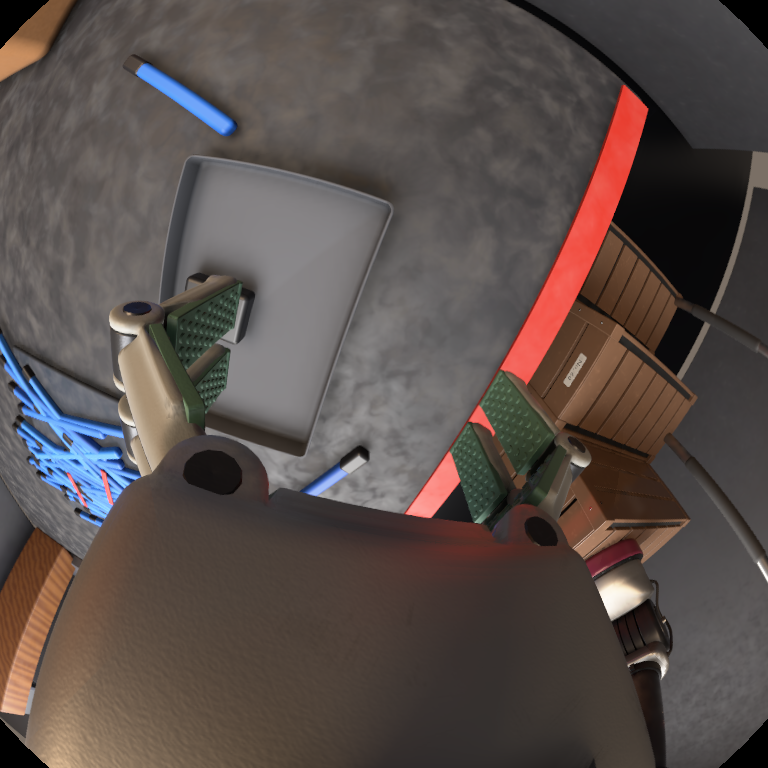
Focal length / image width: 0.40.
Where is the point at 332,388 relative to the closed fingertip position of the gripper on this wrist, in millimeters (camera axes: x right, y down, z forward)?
(-53, 8, 246)

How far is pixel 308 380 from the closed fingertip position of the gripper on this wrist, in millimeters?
249

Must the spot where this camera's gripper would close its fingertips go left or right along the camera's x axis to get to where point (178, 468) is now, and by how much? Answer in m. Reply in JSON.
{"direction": "left", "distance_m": 0.017}

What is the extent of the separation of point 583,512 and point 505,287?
1.261ft

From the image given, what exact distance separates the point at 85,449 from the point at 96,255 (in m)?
0.38

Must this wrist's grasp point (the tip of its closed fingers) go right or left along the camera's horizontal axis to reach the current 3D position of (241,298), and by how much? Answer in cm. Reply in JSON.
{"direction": "left", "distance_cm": 13.5}

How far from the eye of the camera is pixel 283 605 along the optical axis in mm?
23

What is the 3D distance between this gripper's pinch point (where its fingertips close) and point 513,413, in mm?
65

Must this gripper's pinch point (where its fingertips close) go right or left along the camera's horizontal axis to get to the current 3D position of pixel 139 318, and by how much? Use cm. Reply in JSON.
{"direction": "left", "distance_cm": 4.9}

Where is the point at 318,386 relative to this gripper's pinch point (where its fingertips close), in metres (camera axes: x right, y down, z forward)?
(-0.070, 0.006, 0.240)

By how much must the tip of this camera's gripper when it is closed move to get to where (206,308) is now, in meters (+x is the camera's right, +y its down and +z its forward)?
(-0.044, -0.020, -0.048)

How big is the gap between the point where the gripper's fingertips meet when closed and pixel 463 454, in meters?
0.06

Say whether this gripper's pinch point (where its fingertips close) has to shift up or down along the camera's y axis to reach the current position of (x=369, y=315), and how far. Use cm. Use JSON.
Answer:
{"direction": "up", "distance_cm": 7.2}

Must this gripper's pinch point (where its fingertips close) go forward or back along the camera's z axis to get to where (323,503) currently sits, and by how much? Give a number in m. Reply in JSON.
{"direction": "back", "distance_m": 0.086}

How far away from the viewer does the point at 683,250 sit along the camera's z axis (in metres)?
0.89

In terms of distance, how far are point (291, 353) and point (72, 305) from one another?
15.03 inches

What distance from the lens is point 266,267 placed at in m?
0.29

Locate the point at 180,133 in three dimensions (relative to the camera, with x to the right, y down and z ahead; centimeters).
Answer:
(-22.5, -27.7, 20.4)

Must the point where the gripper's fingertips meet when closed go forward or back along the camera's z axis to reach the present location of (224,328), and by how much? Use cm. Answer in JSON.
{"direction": "back", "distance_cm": 2.6}

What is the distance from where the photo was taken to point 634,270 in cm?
60.2
